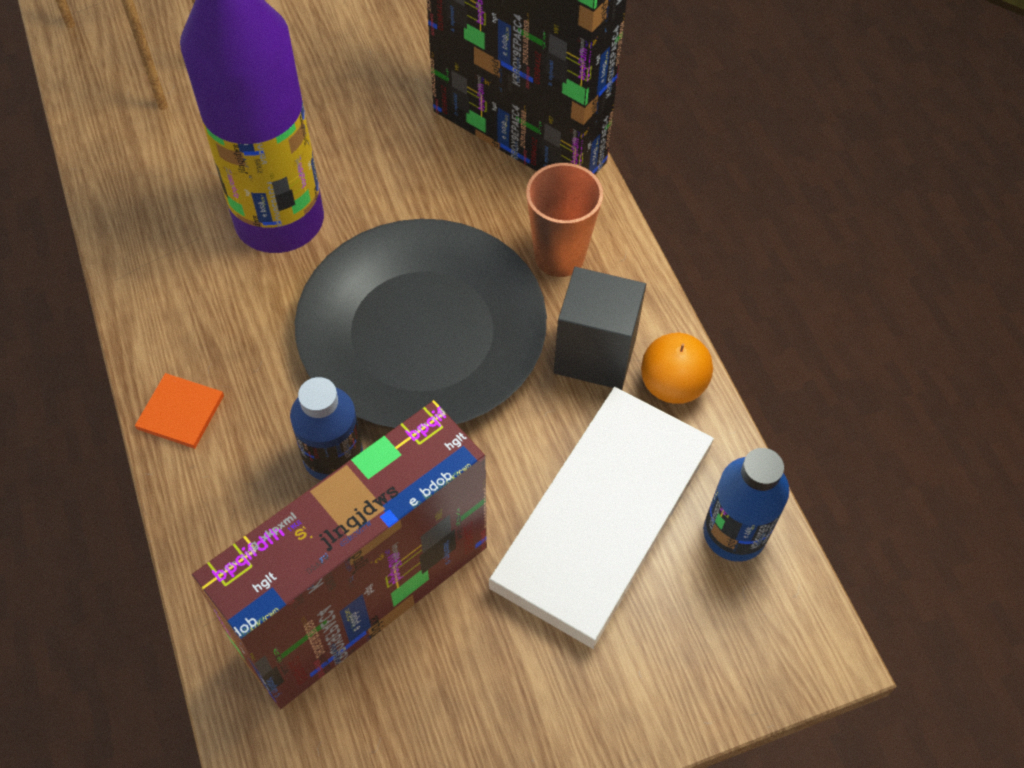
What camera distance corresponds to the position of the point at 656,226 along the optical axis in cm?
217.6

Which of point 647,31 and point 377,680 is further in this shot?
point 647,31

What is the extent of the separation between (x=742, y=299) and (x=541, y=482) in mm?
1148

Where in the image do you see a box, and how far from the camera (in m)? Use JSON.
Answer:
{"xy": [601, 517], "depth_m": 0.996}

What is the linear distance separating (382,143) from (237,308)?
0.781 feet

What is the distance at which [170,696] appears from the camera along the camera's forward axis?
1736 millimetres

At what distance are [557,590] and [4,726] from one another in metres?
1.111

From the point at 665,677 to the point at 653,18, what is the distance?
70.35 inches

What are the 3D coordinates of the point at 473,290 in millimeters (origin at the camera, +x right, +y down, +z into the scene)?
(-36, -88, 1133)

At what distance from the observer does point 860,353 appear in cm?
204.5

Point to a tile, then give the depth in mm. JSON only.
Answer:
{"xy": [179, 410], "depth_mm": 1061}

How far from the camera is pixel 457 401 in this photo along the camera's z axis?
1.063 m

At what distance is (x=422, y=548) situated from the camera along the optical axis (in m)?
0.903

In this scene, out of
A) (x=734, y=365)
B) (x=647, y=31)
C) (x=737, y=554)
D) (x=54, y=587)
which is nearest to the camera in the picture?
(x=737, y=554)

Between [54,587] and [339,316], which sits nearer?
[339,316]

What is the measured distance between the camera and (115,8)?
4.334ft

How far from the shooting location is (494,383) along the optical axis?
1.071 meters

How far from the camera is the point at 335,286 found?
112.2cm

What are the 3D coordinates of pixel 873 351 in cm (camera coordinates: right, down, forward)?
(61.4, -5.5, 204.7)
